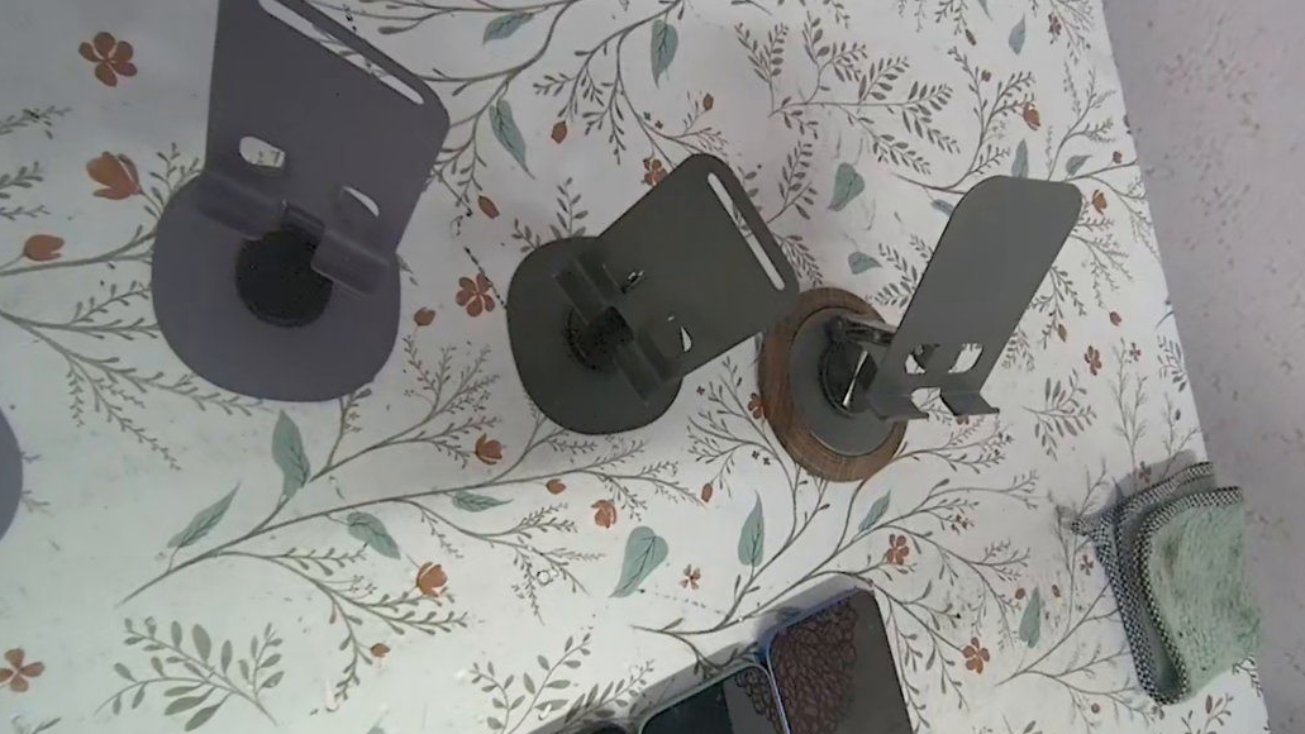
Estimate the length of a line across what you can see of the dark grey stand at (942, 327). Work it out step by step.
Actual size ≈ 14.1 cm
Opposite edges: (782, 438), (1063, 244)
Size in pixels = √((1063 − 782)² + (438 − 244)²) = 341 px
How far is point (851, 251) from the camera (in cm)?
43.3
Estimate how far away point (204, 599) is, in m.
0.283
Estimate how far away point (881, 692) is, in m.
0.402
